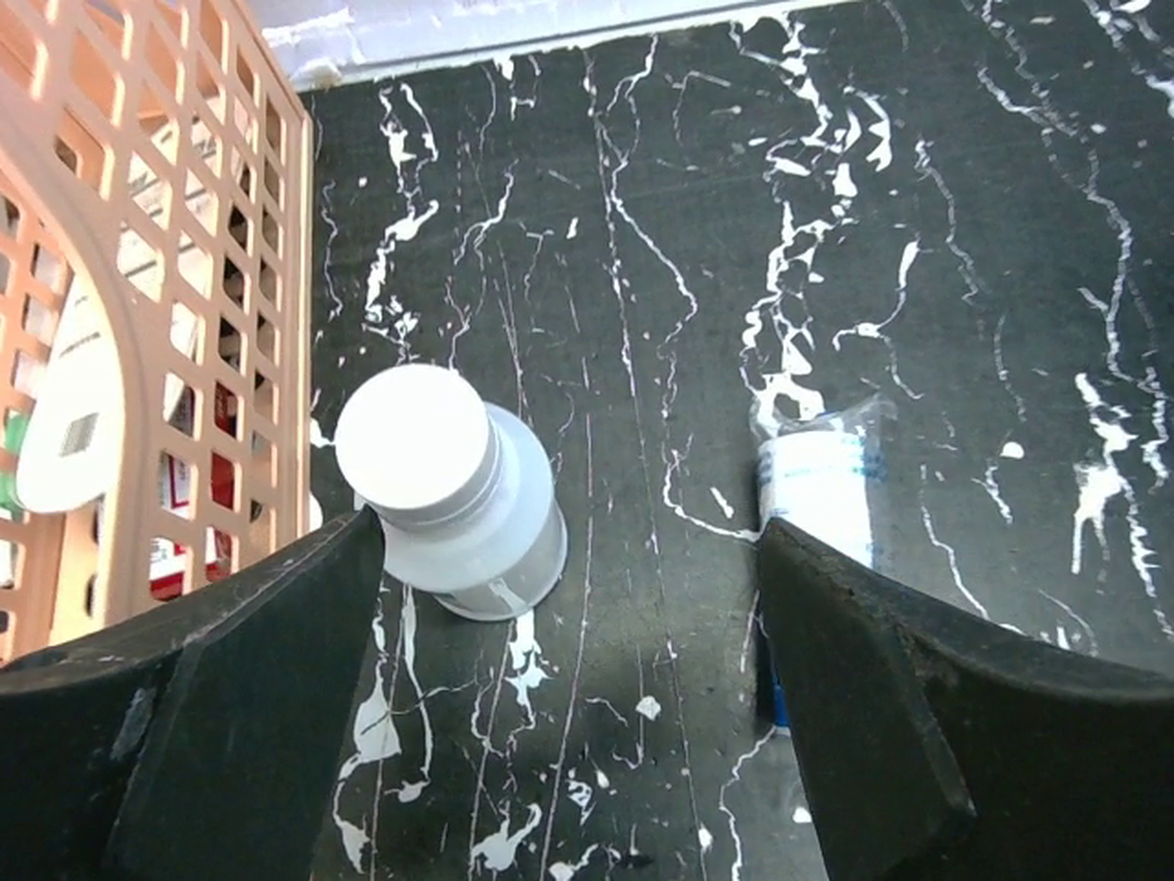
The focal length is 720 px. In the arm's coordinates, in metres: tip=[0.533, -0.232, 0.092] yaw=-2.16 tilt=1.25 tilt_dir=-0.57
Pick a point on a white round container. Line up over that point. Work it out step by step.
White round container: at (454, 476)
Spot straight below the gripper: (585, 599)
Error right in the picture ≈ -0.018 m
Error up in the picture ≈ 0.006 m
Picture right, in the arm's axes = (cos(yaw), sin(yaw)) = (cos(-2.16), sin(-2.16)) = (-0.556, -0.831)
Picture up, in the arm's axes = (-sin(yaw), cos(yaw)) = (0.831, -0.556)
Move = error right × picture right + error up × picture up = -0.018 × (-0.556, -0.831) + 0.006 × (0.831, -0.556) = (0.015, 0.012) m
New position = tip + move = (0.533, -0.232) + (0.015, 0.012) = (0.548, -0.220) m
Length of the move = √(0.015² + 0.012²) = 0.019 m
Lined up before the move (within 0.02 m)? 0.019 < 0.02, so yes
